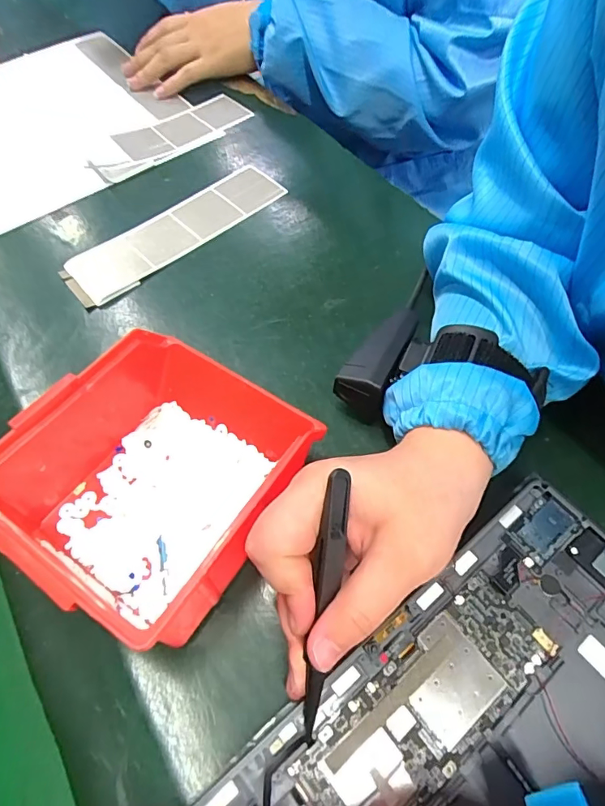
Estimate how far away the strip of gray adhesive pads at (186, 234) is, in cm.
39.1
